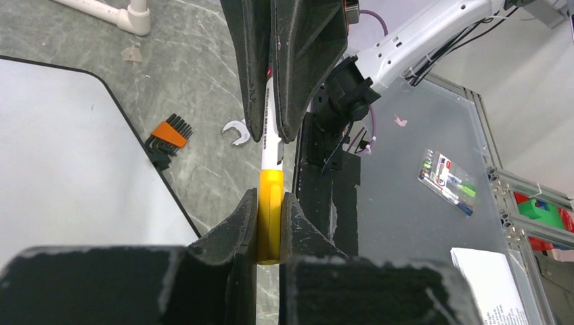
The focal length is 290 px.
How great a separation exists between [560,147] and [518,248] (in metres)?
1.08

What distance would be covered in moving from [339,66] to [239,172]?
23.7cm

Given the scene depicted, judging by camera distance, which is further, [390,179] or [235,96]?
[390,179]

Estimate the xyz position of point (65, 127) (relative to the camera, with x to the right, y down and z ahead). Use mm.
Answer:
(-254, -42, 332)

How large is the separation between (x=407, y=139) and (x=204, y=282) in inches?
27.24

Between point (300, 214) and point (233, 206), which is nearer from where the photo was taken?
point (300, 214)

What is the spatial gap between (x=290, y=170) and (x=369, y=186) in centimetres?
16.2

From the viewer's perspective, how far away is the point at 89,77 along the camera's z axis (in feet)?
1.34

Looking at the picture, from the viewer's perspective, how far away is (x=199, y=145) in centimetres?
47.1

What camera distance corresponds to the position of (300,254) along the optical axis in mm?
75

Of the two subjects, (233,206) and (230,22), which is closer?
(230,22)

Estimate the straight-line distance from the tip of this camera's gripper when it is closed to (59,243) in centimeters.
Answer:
22.7

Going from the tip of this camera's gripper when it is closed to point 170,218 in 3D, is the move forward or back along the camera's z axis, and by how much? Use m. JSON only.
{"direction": "forward", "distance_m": 0.213}

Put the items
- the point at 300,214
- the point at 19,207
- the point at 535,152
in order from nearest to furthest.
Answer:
the point at 300,214 < the point at 19,207 < the point at 535,152

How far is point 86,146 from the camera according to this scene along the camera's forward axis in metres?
0.34

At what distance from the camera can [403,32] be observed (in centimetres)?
42.4

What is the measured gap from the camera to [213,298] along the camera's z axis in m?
0.05

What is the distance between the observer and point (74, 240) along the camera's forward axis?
0.872ft

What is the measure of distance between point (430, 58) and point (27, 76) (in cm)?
78.0

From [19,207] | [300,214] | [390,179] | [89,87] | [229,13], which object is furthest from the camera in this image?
[390,179]

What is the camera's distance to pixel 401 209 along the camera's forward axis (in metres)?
0.56

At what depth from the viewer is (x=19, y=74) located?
0.33m

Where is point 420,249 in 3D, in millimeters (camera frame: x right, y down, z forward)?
(248, 157, 536)

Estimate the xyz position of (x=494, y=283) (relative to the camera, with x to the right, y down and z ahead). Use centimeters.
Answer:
(39.8, 22.7, 55.2)

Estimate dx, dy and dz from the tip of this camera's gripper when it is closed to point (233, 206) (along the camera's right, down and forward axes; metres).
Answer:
(-0.074, 0.047, 0.296)

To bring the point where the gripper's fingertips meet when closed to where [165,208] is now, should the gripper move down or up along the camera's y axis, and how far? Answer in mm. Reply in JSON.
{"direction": "down", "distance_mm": 38}

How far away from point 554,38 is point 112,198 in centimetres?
123.2
